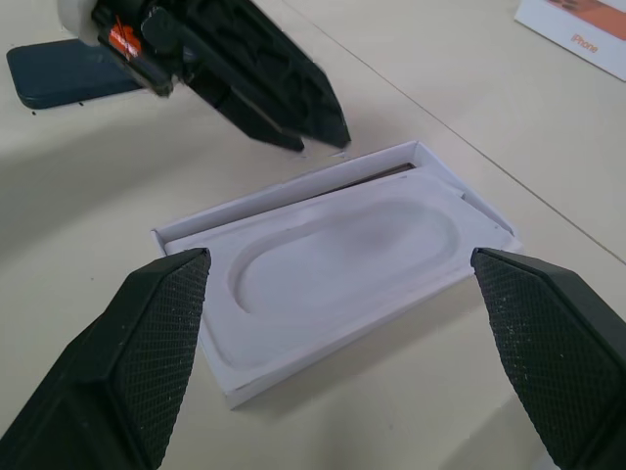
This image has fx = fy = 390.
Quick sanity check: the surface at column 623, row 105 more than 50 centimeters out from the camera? No
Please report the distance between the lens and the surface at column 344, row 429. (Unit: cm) About 15.4 centimeters from the camera.
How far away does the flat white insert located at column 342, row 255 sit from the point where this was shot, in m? Depth: 0.206 meters.
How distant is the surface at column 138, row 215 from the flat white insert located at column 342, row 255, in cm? 11.3 centimeters or so.
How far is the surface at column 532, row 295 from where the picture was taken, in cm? Maybe 7.5 centimeters.
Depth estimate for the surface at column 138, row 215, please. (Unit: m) That's 0.210 meters.
